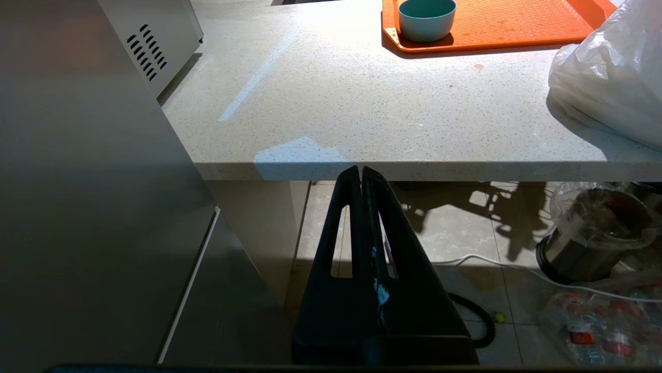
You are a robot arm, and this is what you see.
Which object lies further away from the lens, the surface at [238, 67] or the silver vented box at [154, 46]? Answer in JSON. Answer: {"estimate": "surface at [238, 67]"}
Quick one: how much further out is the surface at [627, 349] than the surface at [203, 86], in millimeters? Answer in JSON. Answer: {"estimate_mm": 180}
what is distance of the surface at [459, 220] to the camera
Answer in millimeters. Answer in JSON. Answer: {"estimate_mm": 1335}
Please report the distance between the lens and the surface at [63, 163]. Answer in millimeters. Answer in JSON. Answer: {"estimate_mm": 273}
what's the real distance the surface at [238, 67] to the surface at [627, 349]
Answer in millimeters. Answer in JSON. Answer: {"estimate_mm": 1224}
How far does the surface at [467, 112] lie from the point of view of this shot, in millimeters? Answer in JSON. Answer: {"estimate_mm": 512}
